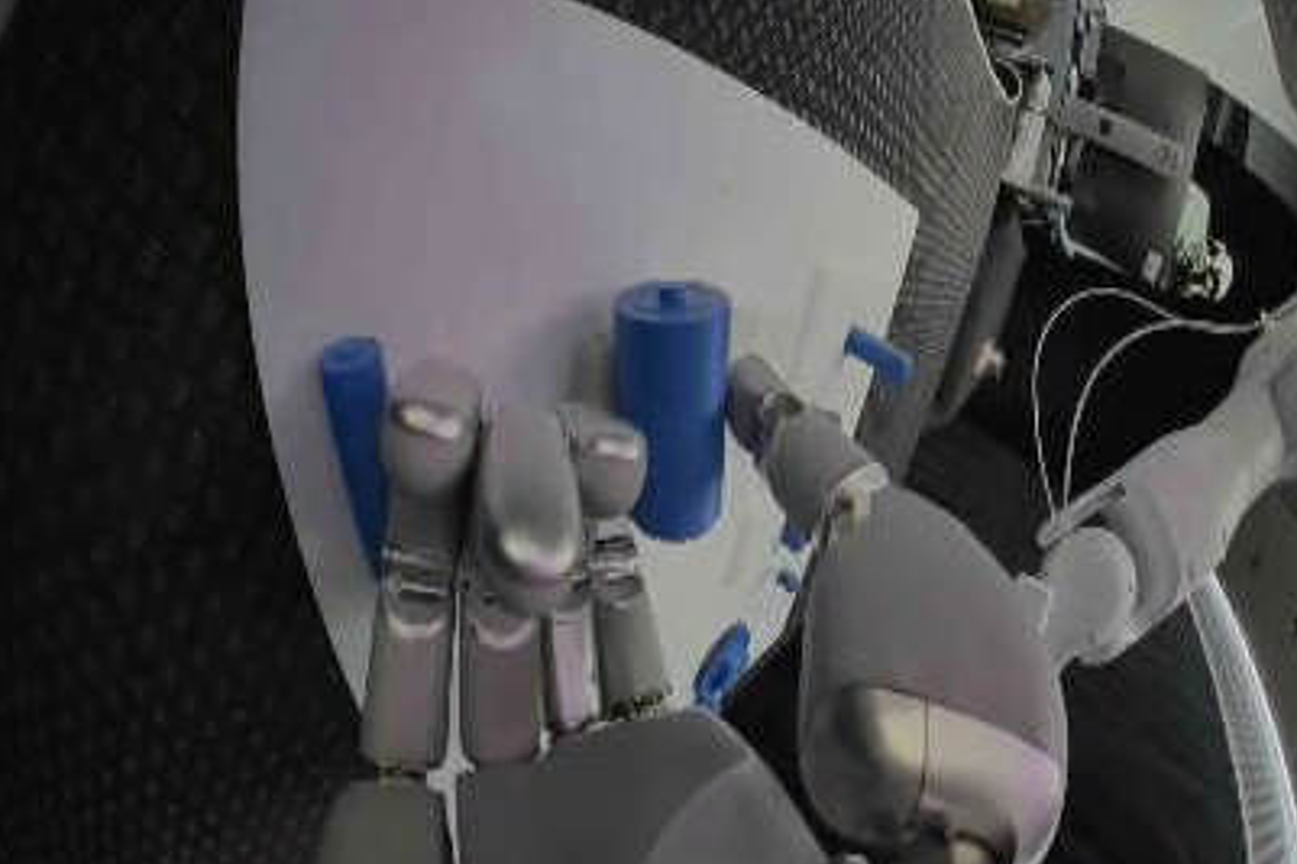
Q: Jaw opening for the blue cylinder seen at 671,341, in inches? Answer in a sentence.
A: From the image, the width of the blue cylinder seen at 671,341 is estimated at 1.2 inches.
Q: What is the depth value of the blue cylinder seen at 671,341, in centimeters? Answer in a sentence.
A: Looking through the camera, the blue cylinder seen at 671,341 is about 11.6 centimeters away.
